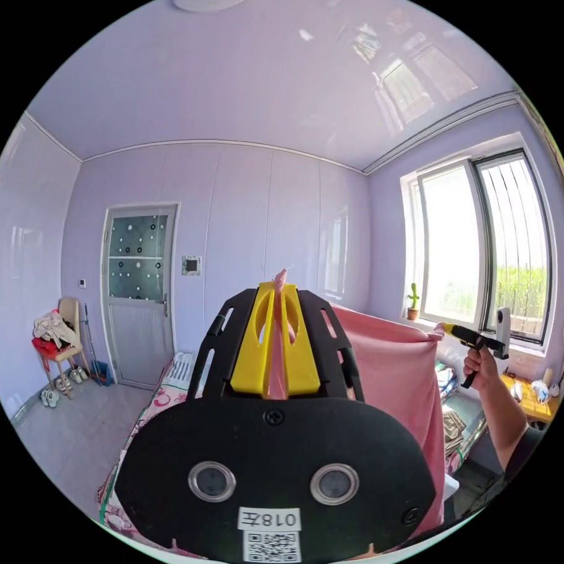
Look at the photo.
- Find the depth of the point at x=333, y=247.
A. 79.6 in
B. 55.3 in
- A
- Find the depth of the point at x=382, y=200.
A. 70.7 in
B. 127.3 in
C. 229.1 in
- A
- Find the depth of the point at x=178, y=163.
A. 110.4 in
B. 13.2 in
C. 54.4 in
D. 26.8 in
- C
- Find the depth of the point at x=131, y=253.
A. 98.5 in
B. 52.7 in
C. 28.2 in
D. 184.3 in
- B
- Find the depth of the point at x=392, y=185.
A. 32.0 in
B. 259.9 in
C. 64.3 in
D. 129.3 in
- C
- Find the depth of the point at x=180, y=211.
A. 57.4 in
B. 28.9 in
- A
